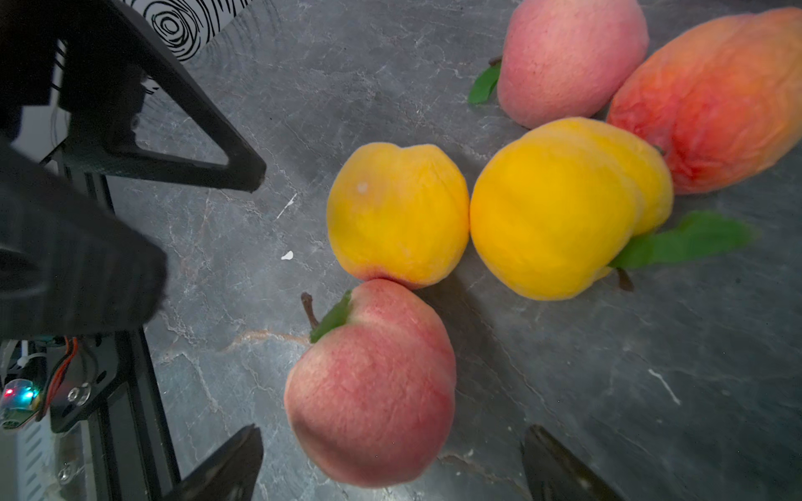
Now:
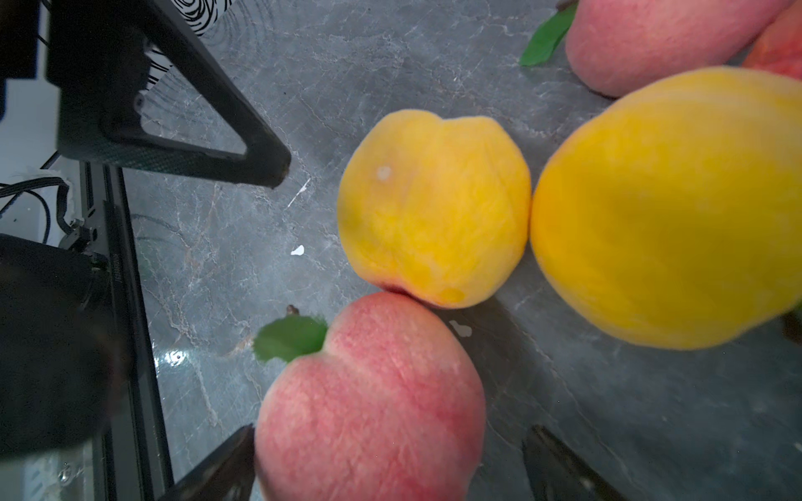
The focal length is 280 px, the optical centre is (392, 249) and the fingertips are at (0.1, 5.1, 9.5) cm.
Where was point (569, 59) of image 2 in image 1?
[499, 101]
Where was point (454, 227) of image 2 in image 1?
[414, 223]
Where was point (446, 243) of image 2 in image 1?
[410, 235]
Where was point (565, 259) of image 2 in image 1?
[493, 245]
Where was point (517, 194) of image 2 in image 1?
[458, 198]
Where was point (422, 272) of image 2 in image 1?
[393, 259]
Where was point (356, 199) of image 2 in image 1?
[342, 207]
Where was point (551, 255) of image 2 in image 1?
[484, 242]
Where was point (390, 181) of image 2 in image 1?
[368, 193]
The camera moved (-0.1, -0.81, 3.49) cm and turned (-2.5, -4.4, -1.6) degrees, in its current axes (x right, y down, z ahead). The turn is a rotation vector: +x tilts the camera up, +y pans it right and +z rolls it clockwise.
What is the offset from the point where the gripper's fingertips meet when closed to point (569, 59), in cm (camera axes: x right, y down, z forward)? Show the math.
Same point in image 1: (499, 101)
Lens distortion: small
Corrected for the turn = (499, 101) rotated by (2.5, 4.4, 1.6) degrees = (532, 83)
Disparity in x = 532 - 569 = -37 px
Pixels from centre = 532 - 392 = 140 px
Depth = (focal length × move right - pixels from centre × move ahead) / disparity = (280 × (-0.1) - 140 × 3.49) / (-37) = (-28 - 488.6) / (-37) = -516.6 / (-37) = 14.0 cm
Right of the camera ≈ 8.9 cm
Down from the camera ≈ -8.9 cm
From the fingertips = (right, down, depth) - fingertips = (8.9, -8.9, 14.0) - (0.1, 5.1, 9.5) = (8.8, -14.0, 4.5) cm
If I closed now, would that point be between the fingertips? no
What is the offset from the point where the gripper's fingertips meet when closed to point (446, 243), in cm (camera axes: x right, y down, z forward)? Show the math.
Same point in image 1: (410, 235)
Lens distortion: small, but non-square pixels can throw off triangulation
Estimated depth ≈ 8.8 cm
Right of the camera = (x - centre x) × depth / focal length = (446 - 392) × 8.8 / 280 = 1.7 cm
Down from the camera = (y - centre y) × depth / focal length = (243 - 249) × 8.8 / 280 = -0.2 cm
From the fingertips = (right, down, depth) - fingertips = (1.7, -0.2, 8.8) - (0.1, 5.1, 9.5) = (1.6, -5.3, -0.7) cm
If I closed now, would that point be between the fingertips? no
